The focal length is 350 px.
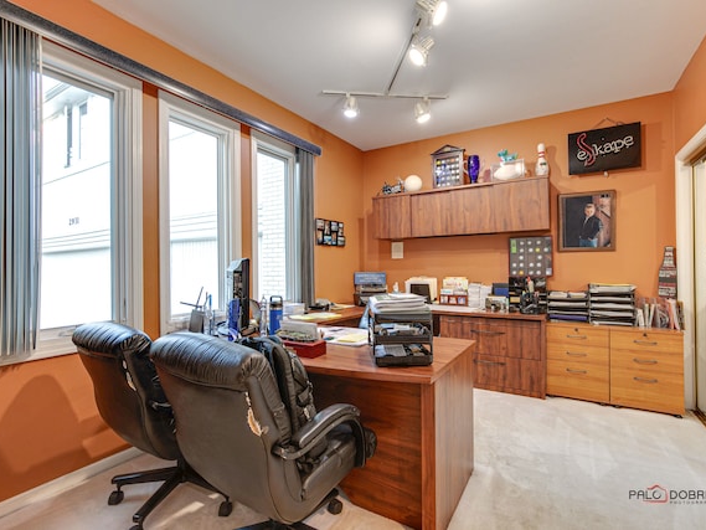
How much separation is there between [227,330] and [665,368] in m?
3.50

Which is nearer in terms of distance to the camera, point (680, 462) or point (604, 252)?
point (680, 462)

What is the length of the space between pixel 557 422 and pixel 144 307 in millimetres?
3289

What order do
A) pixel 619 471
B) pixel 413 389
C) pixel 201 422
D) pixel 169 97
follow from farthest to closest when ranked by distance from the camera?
1. pixel 169 97
2. pixel 619 471
3. pixel 413 389
4. pixel 201 422

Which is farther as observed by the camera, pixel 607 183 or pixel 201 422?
pixel 607 183

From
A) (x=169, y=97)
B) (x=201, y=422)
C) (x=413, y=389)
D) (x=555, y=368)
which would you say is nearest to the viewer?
(x=201, y=422)

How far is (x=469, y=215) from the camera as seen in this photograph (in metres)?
3.92

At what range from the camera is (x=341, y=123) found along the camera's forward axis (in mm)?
4023

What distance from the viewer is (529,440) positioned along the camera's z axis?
2527 mm

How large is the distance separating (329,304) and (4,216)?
8.76 feet

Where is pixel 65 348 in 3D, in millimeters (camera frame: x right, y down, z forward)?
(-1709, 493, 2043)

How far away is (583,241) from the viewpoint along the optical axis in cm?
359

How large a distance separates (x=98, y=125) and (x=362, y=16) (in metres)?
1.91

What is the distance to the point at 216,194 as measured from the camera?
10.1ft

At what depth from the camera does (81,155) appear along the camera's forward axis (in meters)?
2.28

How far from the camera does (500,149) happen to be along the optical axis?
13.2ft

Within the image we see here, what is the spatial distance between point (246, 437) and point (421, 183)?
3.76 meters

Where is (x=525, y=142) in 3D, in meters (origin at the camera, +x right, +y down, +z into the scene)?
(1.93, -1.38, 3.89)

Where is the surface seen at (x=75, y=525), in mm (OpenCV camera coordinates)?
(-1377, 1291, 1706)

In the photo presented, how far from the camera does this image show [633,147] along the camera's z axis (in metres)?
3.37

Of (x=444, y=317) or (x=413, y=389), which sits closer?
(x=413, y=389)

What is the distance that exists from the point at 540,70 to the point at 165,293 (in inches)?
139

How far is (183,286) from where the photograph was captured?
9.21ft
